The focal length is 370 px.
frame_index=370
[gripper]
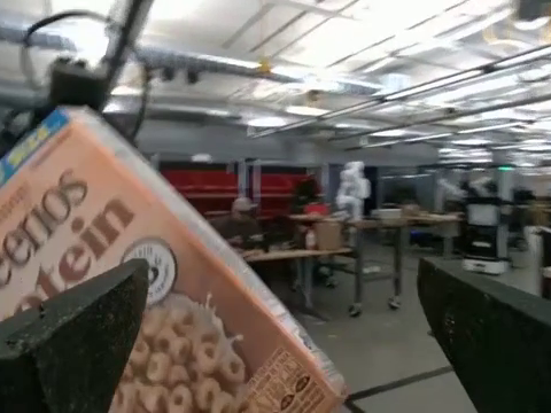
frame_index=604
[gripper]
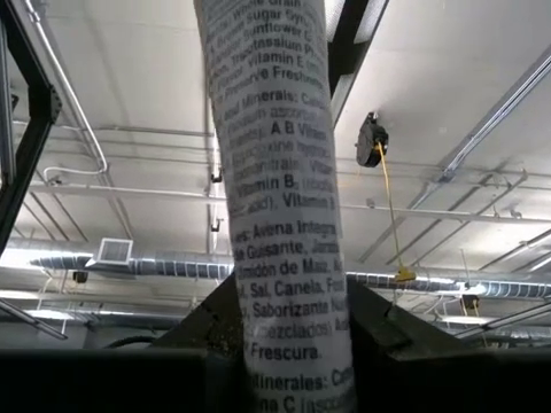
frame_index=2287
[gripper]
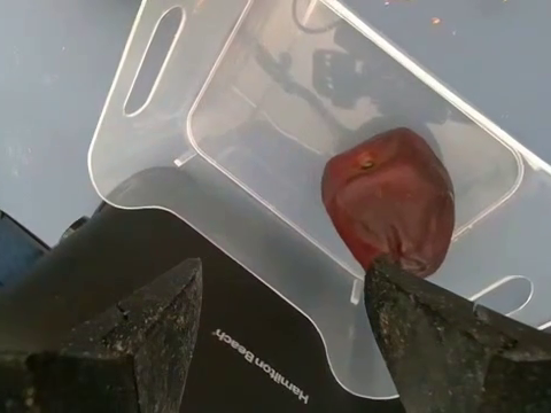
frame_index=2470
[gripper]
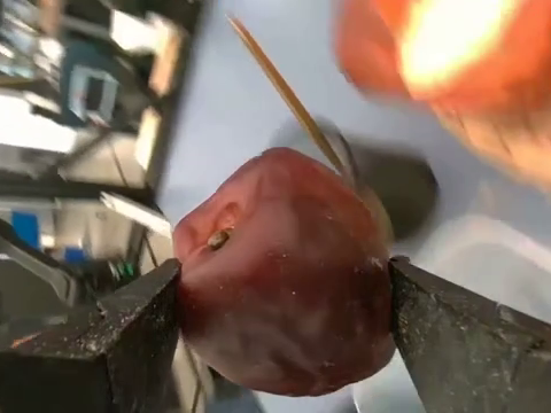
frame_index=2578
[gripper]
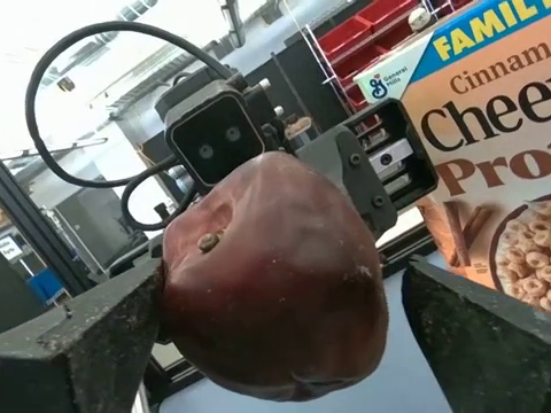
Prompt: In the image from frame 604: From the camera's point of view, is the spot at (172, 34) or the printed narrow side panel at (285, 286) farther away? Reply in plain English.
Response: Between the spot at (172, 34) and the printed narrow side panel at (285, 286), the one that lies farther from the camera is the spot at (172, 34).

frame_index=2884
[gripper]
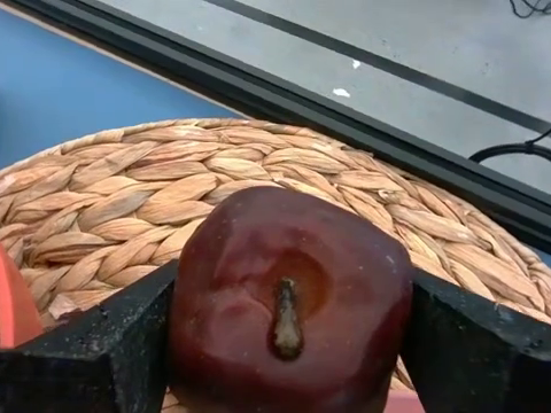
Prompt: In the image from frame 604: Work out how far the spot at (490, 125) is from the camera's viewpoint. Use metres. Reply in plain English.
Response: Looking through the camera, the spot at (490, 125) is about 2.64 metres away.

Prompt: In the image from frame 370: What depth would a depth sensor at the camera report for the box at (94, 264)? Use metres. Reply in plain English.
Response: In camera coordinates, the box at (94, 264) has a depth of 0.24 metres.

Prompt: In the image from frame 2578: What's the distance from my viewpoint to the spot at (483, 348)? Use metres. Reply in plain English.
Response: The spot at (483, 348) appears at a camera distance of 0.08 metres.

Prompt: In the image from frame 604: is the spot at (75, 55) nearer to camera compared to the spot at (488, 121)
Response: Yes.

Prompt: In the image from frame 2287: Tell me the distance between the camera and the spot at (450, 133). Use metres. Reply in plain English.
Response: Measured from the camera, the spot at (450, 133) is 0.21 metres away.

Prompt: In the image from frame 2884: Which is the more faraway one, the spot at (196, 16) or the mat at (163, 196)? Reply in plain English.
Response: Between the spot at (196, 16) and the mat at (163, 196), the more distant from the lens is the spot at (196, 16).

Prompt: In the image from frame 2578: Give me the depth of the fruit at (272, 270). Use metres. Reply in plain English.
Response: The distance from the camera to the fruit at (272, 270) comes out to 0.08 metres.

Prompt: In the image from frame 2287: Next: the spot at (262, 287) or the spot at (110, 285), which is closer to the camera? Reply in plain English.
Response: For the spot at (262, 287) versus the spot at (110, 285), closer to the camera is the spot at (110, 285).

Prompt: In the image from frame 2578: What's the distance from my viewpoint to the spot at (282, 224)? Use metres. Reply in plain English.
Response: Measured from the camera, the spot at (282, 224) is 0.09 metres away.

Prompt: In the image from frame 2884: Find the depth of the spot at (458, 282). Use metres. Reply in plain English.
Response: The distance between the lens and the spot at (458, 282) is 0.18 metres.

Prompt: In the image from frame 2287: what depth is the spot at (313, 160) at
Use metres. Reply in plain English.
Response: The distance from the camera to the spot at (313, 160) comes out to 0.24 metres.

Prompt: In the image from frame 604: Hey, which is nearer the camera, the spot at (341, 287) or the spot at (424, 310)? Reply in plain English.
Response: Between the spot at (341, 287) and the spot at (424, 310), the one more in the foreground is the spot at (341, 287).

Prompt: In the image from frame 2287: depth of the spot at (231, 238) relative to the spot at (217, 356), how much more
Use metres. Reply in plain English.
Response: The distance from the camera to the spot at (231, 238) minus the distance to the spot at (217, 356) comes out to 0.05 metres.

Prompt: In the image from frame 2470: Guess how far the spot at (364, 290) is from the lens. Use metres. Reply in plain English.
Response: The spot at (364, 290) has a depth from the camera of 0.09 metres.

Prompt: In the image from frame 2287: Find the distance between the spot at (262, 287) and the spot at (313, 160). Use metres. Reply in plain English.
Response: The segment joining the spot at (262, 287) and the spot at (313, 160) has a length of 0.09 metres.

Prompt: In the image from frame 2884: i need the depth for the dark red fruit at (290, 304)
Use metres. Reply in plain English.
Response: Along the camera's viewing axis, the dark red fruit at (290, 304) is 0.08 metres out.

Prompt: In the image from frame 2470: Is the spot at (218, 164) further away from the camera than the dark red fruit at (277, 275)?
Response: Yes.

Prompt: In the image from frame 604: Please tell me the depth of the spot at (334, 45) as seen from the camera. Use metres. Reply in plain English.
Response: The spot at (334, 45) appears at a camera distance of 1.21 metres.

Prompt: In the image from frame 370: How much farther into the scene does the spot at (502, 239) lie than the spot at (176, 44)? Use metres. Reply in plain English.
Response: Relative to the spot at (176, 44), the spot at (502, 239) is further back by 0.86 metres.

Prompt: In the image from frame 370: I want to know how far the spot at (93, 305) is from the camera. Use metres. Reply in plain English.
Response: Along the camera's viewing axis, the spot at (93, 305) is 0.07 metres out.

